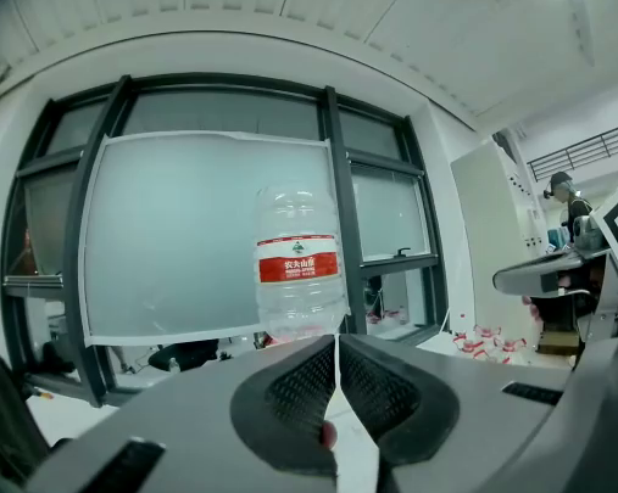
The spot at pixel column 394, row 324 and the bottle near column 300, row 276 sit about 1.66 m from each other.
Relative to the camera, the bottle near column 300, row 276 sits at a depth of 0.41 m.
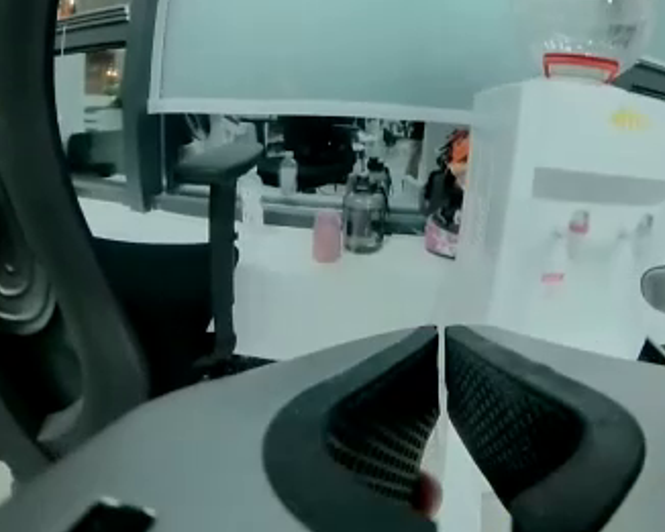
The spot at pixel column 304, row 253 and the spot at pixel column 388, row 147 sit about 0.46 m from each other.
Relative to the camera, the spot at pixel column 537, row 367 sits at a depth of 0.07 m.
